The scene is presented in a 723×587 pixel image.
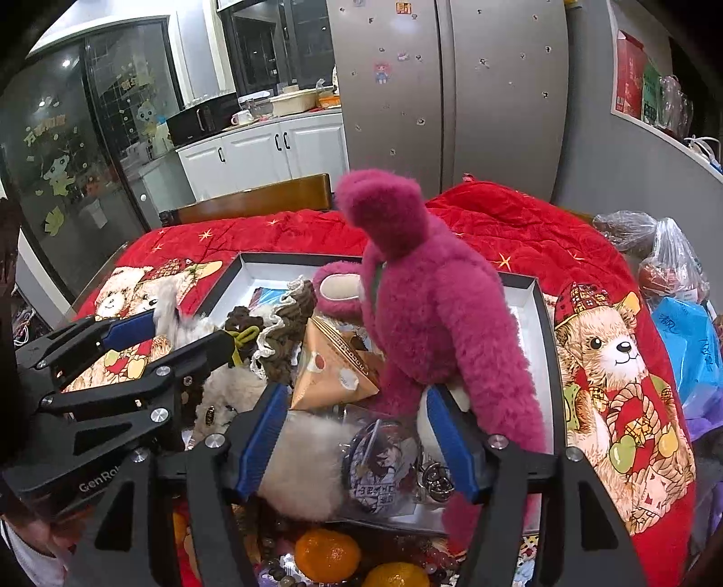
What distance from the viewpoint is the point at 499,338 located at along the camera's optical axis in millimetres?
88

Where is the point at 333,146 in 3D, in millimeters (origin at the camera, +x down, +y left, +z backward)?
(-934, 127, -1373)

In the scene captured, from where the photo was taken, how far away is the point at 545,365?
17.8 cm

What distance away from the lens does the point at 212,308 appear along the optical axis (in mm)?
258

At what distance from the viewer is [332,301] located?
9.19 inches

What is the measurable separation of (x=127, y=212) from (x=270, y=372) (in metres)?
2.054

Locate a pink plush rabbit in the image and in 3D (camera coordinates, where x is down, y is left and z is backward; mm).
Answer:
(434, 316), at (2, -32, -111)

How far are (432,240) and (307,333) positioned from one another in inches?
3.48

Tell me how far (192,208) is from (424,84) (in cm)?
88.2

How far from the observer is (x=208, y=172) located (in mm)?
1589

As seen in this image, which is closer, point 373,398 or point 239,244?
point 373,398

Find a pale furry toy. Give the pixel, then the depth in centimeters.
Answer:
(302, 460), 11.0 centimeters

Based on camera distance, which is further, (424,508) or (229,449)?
(424,508)

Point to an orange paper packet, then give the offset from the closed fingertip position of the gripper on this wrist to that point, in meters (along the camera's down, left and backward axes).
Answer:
(334, 365), offset (-0.007, 0.013, -0.023)

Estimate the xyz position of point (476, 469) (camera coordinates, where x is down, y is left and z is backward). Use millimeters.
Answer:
(42, -33, -61)

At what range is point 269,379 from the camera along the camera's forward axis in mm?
147

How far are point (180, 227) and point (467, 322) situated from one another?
565mm

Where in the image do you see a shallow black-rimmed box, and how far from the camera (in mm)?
[535,289], 216 mm

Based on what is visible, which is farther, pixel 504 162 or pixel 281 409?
pixel 504 162

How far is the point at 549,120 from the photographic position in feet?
2.210

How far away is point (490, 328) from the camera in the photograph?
0.297 feet
